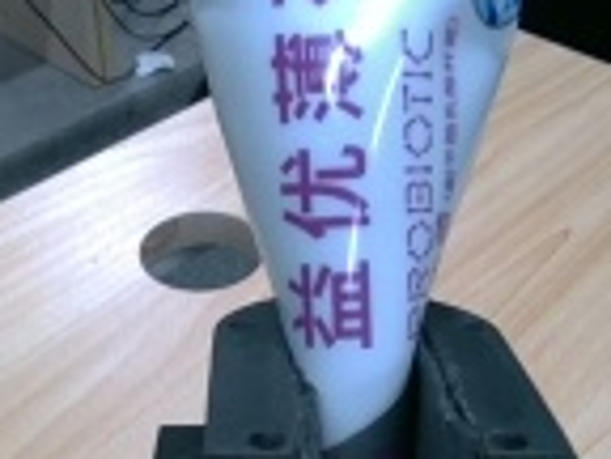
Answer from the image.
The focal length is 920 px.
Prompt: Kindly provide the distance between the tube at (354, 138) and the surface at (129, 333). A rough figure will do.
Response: roughly 0.26 m

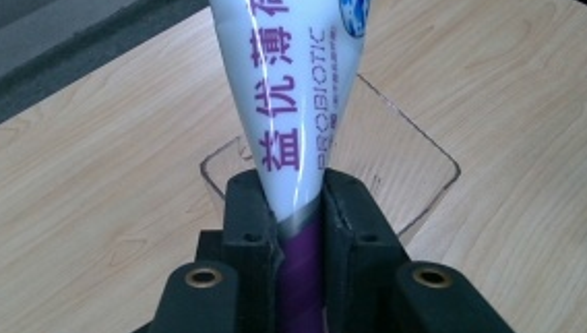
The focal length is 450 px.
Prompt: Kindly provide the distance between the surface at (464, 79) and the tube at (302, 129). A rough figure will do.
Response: roughly 0.38 m

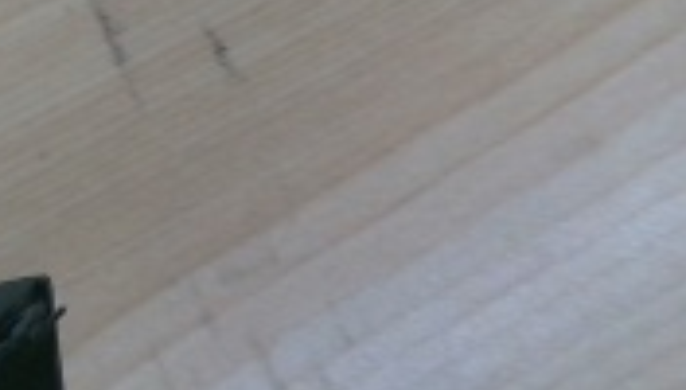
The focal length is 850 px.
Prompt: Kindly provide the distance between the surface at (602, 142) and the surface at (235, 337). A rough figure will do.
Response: roughly 0.08 m

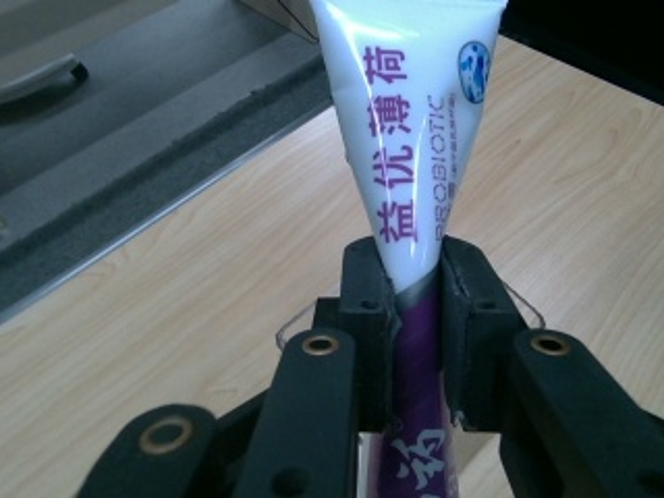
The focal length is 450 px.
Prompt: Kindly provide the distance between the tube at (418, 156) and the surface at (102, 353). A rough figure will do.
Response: roughly 0.36 m

